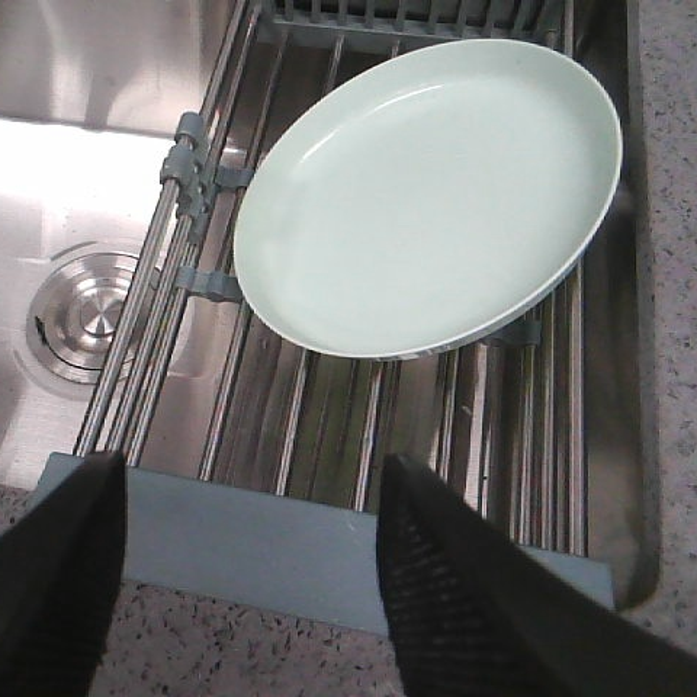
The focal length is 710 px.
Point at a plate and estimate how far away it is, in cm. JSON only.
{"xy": [429, 196], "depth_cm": 33.5}
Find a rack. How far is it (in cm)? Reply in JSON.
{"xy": [346, 545], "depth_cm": 23.3}
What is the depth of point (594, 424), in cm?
27.4
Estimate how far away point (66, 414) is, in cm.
50.1
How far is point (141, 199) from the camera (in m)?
0.578
